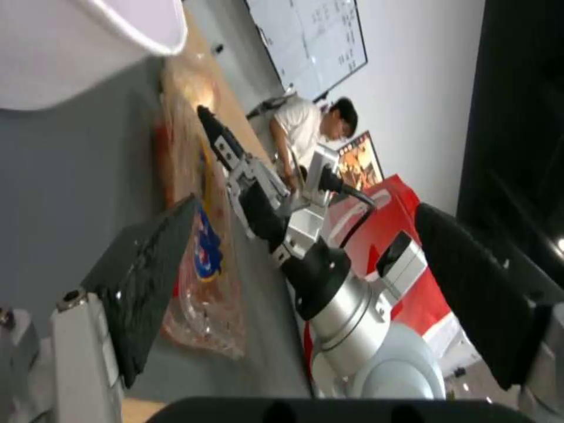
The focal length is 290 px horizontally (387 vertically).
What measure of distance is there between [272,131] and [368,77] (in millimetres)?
1887

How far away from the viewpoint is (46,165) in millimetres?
177

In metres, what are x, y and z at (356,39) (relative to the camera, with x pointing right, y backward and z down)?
(0.850, -3.106, -1.434)

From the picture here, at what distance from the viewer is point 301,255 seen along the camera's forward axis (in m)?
0.254

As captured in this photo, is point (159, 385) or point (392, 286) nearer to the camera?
point (159, 385)

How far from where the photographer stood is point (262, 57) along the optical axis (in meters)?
3.064

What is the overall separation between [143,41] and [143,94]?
0.185 meters

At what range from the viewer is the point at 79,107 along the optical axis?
218 mm

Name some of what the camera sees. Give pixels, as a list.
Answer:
- tray [202, 277]

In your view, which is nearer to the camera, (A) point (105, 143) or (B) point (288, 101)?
(A) point (105, 143)

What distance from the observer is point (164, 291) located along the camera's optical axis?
0.101 m

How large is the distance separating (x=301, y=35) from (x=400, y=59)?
135.6 cm

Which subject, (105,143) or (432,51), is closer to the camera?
(105,143)

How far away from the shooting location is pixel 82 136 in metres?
0.211

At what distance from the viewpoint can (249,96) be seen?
332.0cm

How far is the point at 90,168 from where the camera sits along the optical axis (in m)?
0.208

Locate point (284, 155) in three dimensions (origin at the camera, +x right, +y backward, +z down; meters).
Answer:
(0.037, -2.160, -0.328)

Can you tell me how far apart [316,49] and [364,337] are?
3190mm
